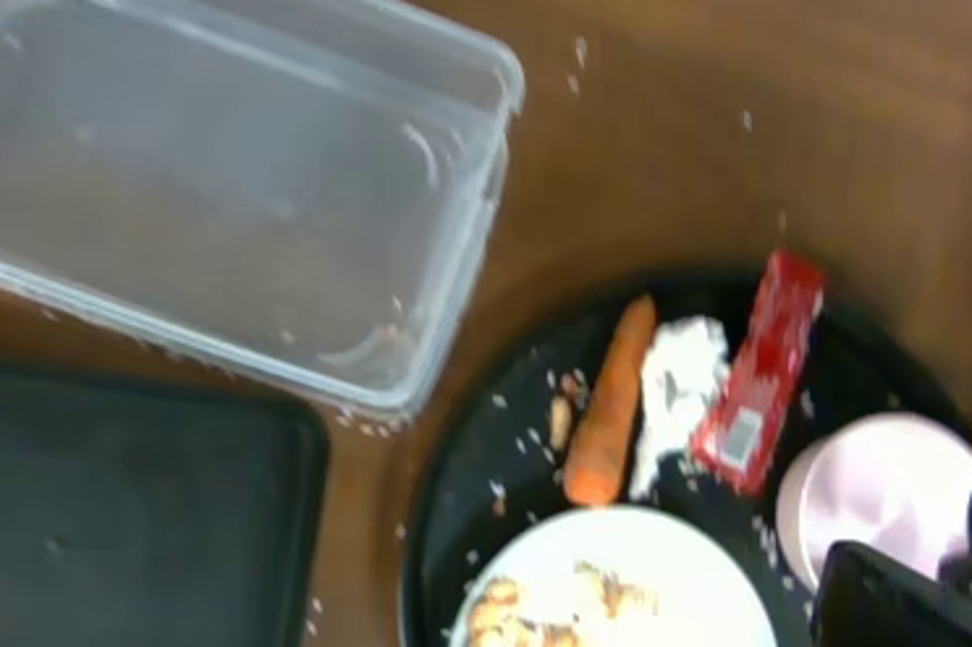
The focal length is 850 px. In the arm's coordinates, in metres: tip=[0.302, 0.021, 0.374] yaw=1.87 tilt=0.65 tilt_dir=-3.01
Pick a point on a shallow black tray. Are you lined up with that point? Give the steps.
Shallow black tray: at (19, 527)
Where the gripper would land if lowered vertically: (318, 481)
Gap right in the image ≈ -0.155 m
Gap up in the image ≈ -0.025 m
Image right, in the arm's axes = (cos(yaw), sin(yaw)) = (cos(1.87), sin(1.87)) = (-0.295, 0.956)
Image up, in the arm's axes = (-sin(yaw), cos(yaw)) = (-0.956, -0.295)
Move = gap right × image right + gap up × image up = -0.155 × (-0.295, 0.956) + (-0.025) × (-0.956, -0.295) = (0.070, -0.141) m
Goal = tip + move = (0.302, 0.021) + (0.070, -0.141) = (0.372, -0.120) m
Distance to move = √(0.070² + (-0.141)²) = 0.157 m
Lined up (within 0.02 m)? 0.157 ≥ 0.02, so no
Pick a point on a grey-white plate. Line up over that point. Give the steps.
Grey-white plate: at (740, 603)
Where the gripper would land if lowered vertically: (318, 481)
Gap right in the image ≈ 0.236 m
Gap up in the image ≈ -0.064 m
Image right, in the arm's axes = (cos(yaw), sin(yaw)) = (cos(1.87), sin(1.87)) = (-0.295, 0.956)
Image up, in the arm's axes = (-sin(yaw), cos(yaw)) = (-0.956, -0.295)
Move = gap right × image right + gap up × image up = 0.236 × (-0.295, 0.956) + (-0.064) × (-0.956, -0.295) = (-0.008, 0.244) m
Goal = tip + move = (0.302, 0.021) + (-0.008, 0.244) = (0.294, 0.265) m
Distance to move = √((-0.008)² + 0.244²) = 0.244 m
Lined up before moving (within 0.02 m)? 0.244 ≥ 0.02, so no
